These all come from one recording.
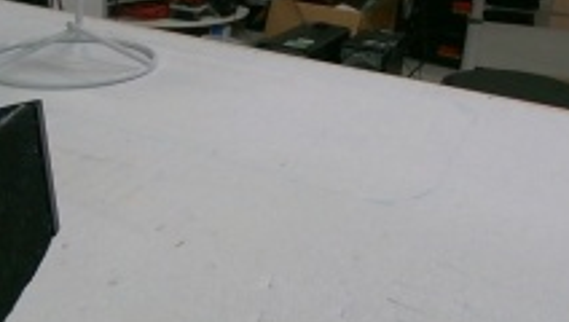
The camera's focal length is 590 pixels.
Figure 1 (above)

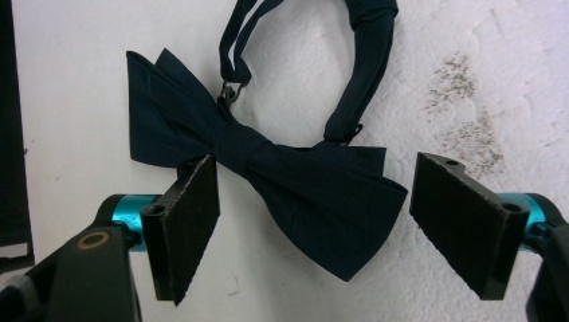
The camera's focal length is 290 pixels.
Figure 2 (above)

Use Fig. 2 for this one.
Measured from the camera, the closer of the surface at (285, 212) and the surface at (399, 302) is the surface at (285, 212).
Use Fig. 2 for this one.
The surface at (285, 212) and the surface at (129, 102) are 8.1 cm apart.
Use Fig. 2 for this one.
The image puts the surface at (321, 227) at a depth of 8.8 cm.
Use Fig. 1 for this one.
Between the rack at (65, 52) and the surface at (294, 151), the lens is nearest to the surface at (294, 151).
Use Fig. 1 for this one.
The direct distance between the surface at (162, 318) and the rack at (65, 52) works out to 34.6 cm.
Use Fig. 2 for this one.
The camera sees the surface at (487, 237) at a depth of 6.4 cm.
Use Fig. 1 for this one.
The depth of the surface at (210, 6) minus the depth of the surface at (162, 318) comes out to 292.4 cm.
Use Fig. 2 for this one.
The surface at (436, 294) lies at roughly 11.1 cm from the camera.
